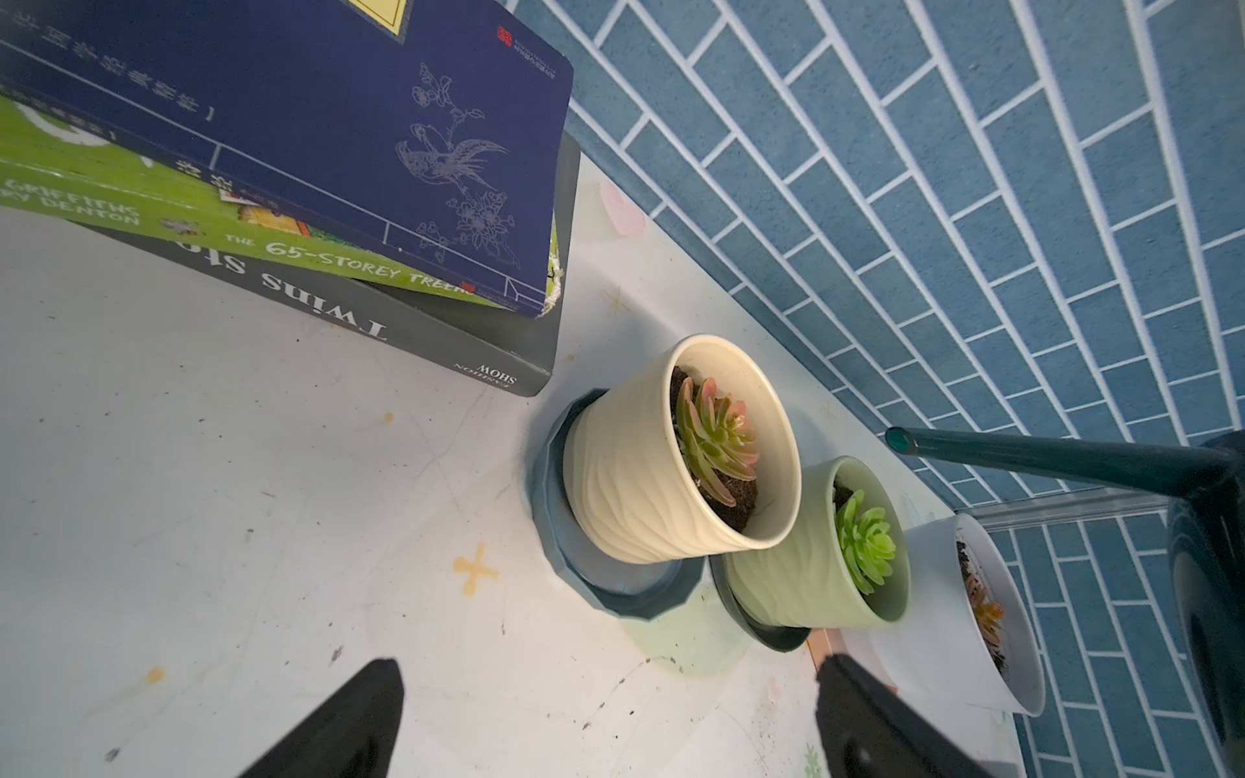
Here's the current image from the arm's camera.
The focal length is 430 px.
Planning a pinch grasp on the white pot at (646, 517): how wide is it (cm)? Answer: It measures about 13.0 centimeters.
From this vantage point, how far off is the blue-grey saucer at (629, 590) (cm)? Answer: That's 26.2 centimeters.
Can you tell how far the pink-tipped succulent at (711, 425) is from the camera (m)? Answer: 0.221 meters, roughly.
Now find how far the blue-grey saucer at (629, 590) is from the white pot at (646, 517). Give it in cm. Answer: I get 7.5 centimeters.
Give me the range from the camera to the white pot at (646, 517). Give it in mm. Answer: Maybe 209 millimeters.
